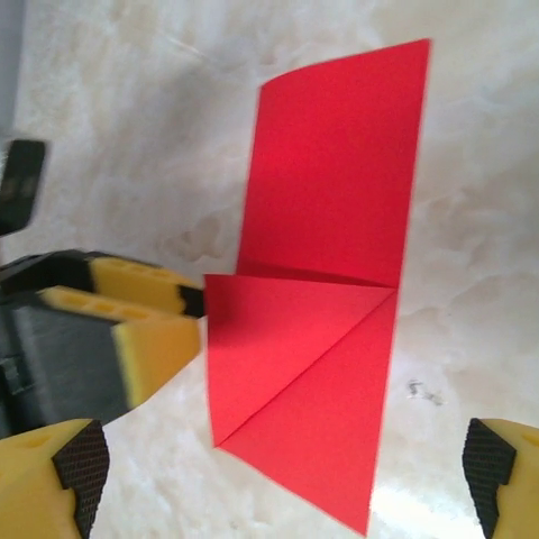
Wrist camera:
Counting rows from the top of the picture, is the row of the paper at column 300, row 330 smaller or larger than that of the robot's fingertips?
smaller
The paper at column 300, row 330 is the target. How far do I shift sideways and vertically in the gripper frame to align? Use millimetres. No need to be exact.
7 right and 39 down
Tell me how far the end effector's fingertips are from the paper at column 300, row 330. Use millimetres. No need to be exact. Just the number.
111
